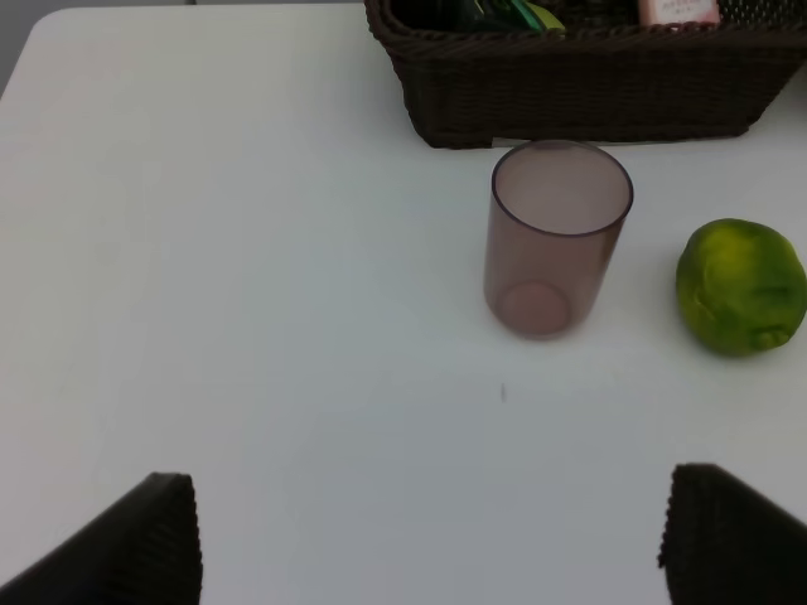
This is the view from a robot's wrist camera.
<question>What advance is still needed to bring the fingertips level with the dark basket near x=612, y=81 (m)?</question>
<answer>0.392 meters</answer>
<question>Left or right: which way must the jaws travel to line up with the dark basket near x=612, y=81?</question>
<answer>right</answer>
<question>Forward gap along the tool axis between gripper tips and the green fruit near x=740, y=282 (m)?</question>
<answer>0.269 meters</answer>
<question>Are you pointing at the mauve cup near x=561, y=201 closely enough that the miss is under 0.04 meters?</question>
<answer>no</answer>
